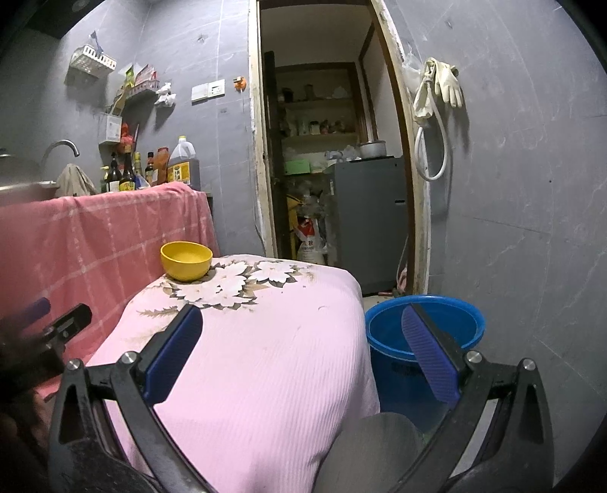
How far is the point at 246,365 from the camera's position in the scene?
25.5 cm

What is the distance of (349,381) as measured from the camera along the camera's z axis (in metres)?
0.251

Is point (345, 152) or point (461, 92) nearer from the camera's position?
point (461, 92)

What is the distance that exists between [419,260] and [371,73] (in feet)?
5.670

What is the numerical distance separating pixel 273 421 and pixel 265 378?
0.207 feet

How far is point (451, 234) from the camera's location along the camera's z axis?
0.907 metres

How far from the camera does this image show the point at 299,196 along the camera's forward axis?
78.51 inches

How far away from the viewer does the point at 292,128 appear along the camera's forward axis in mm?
2126

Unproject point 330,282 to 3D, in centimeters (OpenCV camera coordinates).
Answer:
(7.0, 9.2, 51.5)

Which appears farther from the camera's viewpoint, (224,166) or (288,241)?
(288,241)

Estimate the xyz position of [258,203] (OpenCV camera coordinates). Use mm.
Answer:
(-174, -163, 988)

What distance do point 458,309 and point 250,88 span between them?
3.736ft

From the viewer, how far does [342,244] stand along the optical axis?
138.3cm

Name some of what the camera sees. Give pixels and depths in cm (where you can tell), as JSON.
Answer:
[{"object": "yellow bowl", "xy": [186, 260]}, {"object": "blue bucket", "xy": [398, 376], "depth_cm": 34.1}]

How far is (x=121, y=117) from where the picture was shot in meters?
0.826

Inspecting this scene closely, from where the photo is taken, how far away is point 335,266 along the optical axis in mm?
1598

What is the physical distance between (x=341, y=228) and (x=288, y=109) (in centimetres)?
149.9

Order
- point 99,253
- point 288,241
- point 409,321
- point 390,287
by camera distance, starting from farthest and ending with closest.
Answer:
1. point 288,241
2. point 390,287
3. point 99,253
4. point 409,321
